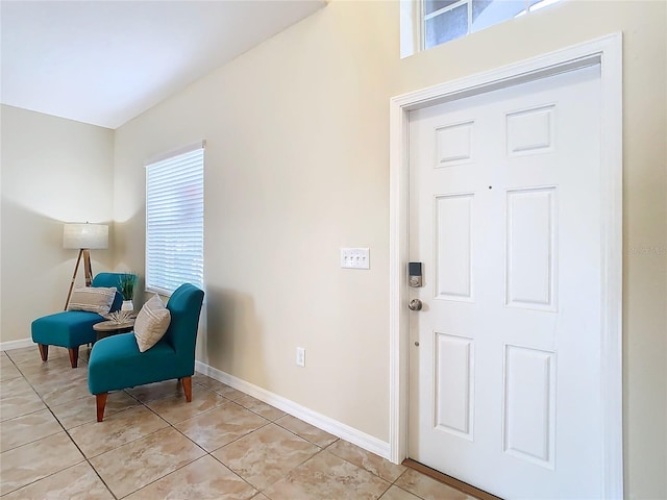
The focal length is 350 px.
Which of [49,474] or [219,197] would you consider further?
[219,197]

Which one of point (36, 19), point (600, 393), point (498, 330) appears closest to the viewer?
point (600, 393)

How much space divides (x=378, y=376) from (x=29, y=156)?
15.4ft

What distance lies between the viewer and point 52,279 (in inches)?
165

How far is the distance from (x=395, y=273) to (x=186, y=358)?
1.78 meters

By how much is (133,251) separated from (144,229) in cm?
40

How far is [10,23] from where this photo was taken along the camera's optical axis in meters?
2.38

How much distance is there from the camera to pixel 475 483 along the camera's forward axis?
5.52 feet

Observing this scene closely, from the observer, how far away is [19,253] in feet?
13.0

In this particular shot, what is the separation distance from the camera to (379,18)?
75.4 inches

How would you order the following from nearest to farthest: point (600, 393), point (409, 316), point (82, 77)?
point (600, 393) < point (409, 316) < point (82, 77)

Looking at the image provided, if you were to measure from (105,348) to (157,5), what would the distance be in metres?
2.33

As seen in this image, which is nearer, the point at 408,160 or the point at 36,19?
the point at 408,160

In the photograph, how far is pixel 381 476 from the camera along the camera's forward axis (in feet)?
5.80

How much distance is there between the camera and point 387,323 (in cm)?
192

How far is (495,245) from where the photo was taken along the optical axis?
1.62m

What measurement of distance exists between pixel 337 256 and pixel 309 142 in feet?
2.60

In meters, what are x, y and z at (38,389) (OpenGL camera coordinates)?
(-2.41, -1.14, -2.82)

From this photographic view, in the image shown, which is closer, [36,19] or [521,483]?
[521,483]

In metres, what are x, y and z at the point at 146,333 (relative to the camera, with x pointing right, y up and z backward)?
(-1.33, -0.60, -2.45)

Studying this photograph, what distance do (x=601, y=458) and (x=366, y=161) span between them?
1.70m

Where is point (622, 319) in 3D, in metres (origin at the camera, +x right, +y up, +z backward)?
(1.06, -0.25, -1.27)

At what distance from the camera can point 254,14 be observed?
88.8 inches
